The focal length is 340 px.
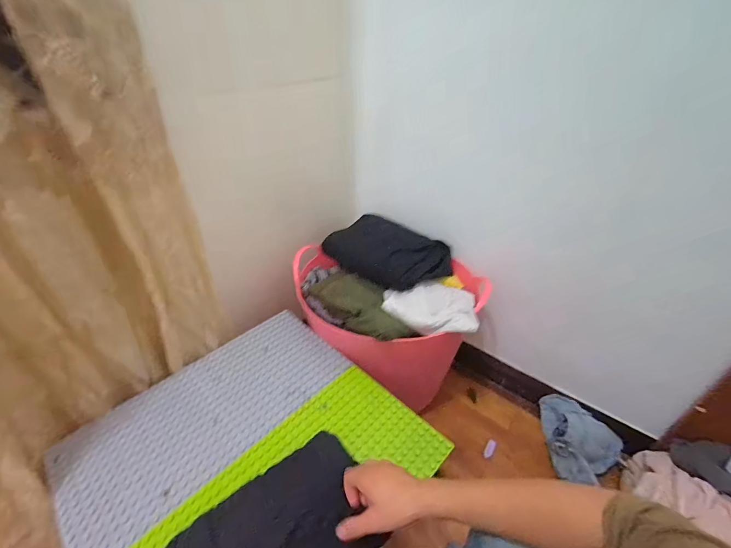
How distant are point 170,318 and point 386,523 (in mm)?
514

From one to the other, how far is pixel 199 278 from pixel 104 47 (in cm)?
38.1

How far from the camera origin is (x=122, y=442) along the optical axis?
584 mm

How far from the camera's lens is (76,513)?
0.498 m

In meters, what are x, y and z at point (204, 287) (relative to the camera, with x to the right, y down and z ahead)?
(-0.327, 0.028, 0.684)

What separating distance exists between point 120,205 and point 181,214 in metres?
0.107

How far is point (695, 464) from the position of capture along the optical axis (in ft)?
2.119

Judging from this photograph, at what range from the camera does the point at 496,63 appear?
66.0cm

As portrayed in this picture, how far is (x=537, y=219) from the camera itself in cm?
75.2

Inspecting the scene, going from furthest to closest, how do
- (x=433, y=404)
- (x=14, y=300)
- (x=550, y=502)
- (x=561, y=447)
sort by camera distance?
(x=433, y=404)
(x=561, y=447)
(x=14, y=300)
(x=550, y=502)

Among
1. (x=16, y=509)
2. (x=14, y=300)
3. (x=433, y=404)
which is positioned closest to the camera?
(x=14, y=300)

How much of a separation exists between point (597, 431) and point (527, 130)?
0.723 m

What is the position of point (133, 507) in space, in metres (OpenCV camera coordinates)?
(-0.354, 0.356, 0.512)

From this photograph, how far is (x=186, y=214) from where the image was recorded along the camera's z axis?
616 mm

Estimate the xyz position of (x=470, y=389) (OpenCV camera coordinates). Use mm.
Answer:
(313, 342, 998)

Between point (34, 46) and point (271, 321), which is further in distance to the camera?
point (271, 321)

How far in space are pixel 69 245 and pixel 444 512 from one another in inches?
24.33

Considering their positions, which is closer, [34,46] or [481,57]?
[34,46]

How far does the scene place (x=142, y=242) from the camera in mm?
551

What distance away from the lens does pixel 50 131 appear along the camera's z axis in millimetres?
464

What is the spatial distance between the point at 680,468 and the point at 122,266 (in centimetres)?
110.8

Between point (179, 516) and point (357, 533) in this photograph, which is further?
point (179, 516)

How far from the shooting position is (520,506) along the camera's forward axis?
35.0cm
